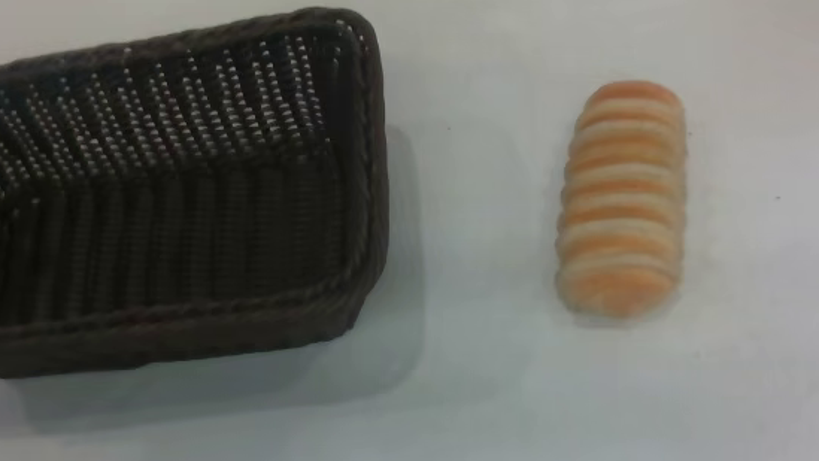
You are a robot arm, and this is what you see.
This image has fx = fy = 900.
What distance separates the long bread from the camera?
47 cm
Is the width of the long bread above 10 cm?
no
